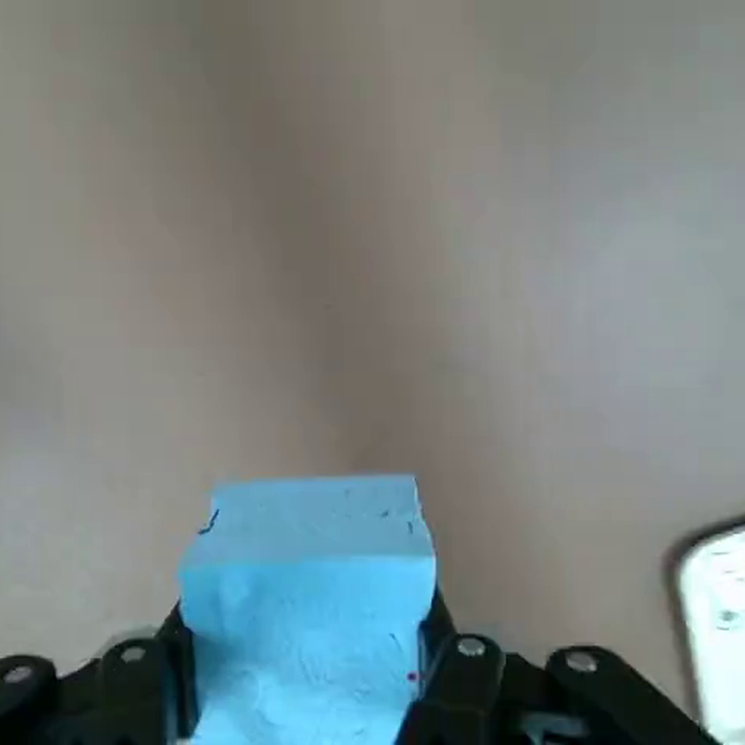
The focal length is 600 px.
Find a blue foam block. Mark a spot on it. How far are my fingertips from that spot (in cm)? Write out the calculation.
Where the fingertips would meet: at (319, 585), depth: about 15.6 cm
Blue foam block: at (308, 575), depth: about 12.3 cm
Forward = object depth - fingertip depth = 12.3 - 15.6 = -3.3 cm
Right of the fingertips: about -0.1 cm
Down from the fingertips: about -1.3 cm
Distance = sqrt(forward^2 + right^2 + down^2) = sqrt((-3.3)^2 + (-0.1)^2 + (-1.3)^2) = 3.5 cm
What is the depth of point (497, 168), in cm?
41.6
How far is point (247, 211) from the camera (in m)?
0.409
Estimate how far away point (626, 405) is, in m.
0.470
